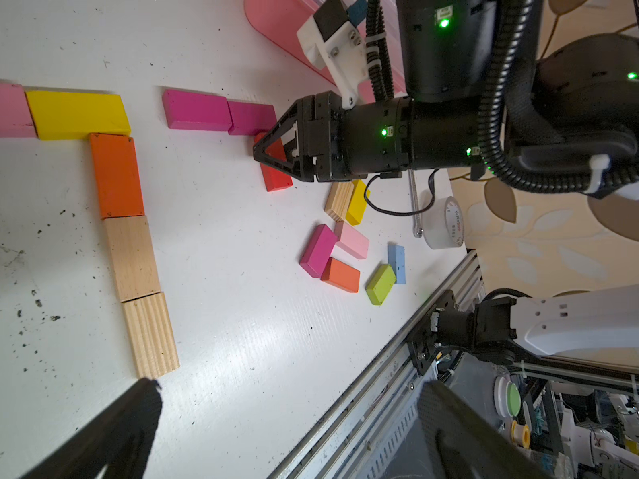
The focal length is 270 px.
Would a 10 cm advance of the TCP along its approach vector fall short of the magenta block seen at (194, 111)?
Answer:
yes
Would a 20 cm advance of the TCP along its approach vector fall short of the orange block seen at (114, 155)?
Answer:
no
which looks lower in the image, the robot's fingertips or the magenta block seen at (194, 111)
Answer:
the robot's fingertips
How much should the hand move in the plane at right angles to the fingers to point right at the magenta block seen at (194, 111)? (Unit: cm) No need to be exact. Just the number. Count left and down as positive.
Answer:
[+9, -7]
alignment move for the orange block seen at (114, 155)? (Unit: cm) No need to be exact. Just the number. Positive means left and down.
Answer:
[+14, -5]
